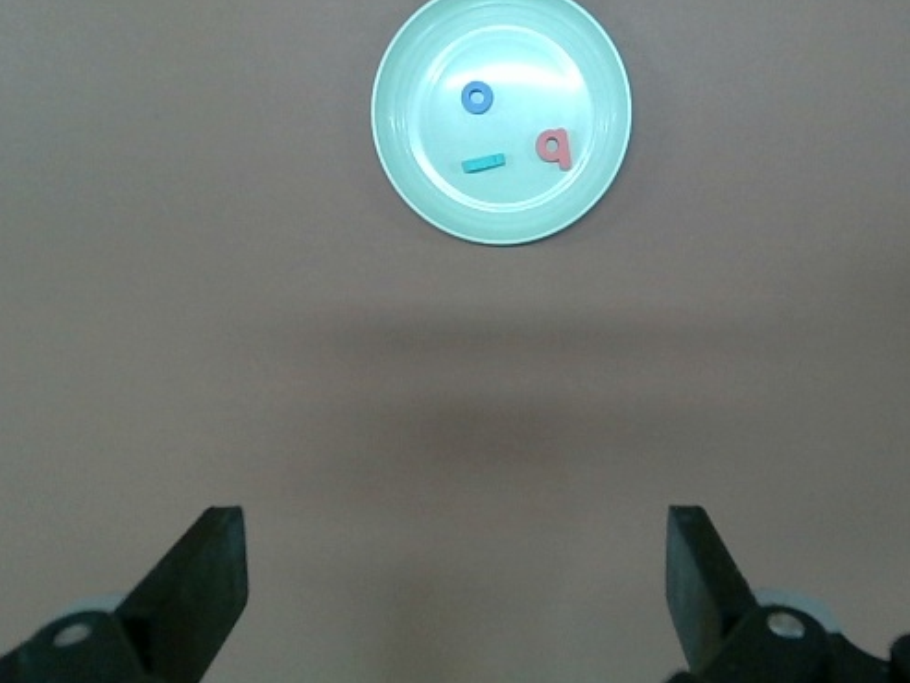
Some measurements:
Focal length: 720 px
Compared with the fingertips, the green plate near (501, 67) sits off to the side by 0.7 centimetres to the right.
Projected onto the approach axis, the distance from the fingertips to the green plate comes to 40.8 centimetres.
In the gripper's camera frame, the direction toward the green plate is up.
